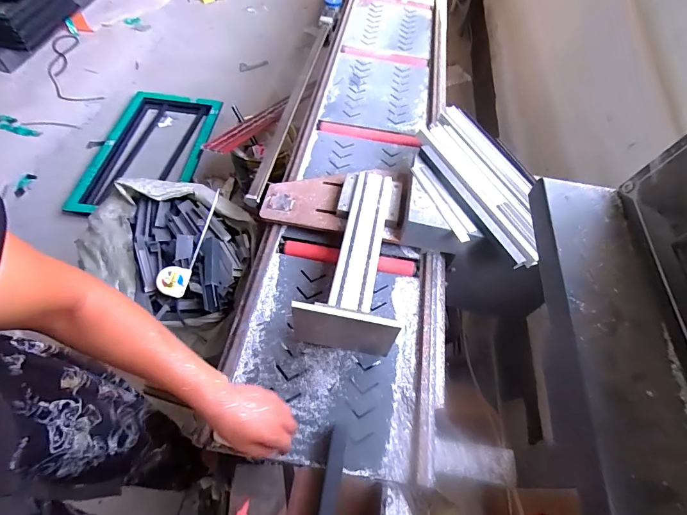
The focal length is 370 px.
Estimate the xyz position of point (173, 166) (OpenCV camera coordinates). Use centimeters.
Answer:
(-93.5, -50.2, 201.9)

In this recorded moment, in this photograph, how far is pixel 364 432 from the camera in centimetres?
64.9

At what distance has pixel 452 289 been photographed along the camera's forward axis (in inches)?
38.36

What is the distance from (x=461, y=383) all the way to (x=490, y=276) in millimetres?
535

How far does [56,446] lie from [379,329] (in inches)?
18.14

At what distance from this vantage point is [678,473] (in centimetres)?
20.7

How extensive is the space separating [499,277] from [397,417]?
0.44m

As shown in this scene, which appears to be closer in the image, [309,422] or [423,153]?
[309,422]

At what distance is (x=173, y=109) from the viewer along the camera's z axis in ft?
7.07

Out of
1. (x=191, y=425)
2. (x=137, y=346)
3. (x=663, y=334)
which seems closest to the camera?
(x=663, y=334)

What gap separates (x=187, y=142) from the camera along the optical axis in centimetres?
202.4

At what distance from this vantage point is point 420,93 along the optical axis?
4.098 feet

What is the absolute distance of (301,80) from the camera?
119.8 cm

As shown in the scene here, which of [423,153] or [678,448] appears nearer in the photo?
[678,448]

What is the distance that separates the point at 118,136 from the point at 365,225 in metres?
1.86

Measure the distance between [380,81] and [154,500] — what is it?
149.4cm

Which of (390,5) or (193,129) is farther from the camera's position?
(193,129)

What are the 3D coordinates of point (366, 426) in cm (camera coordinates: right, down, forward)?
(4.2, 30.2, 65.4)

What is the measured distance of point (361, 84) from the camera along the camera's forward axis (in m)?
1.24

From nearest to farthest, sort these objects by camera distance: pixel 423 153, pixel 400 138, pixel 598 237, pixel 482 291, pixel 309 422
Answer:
pixel 598 237 < pixel 309 422 < pixel 423 153 < pixel 482 291 < pixel 400 138

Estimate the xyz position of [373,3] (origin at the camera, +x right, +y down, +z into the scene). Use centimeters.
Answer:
(12.6, -107.6, 155.6)

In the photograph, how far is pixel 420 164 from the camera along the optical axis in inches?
34.45

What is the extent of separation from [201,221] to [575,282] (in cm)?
86.6
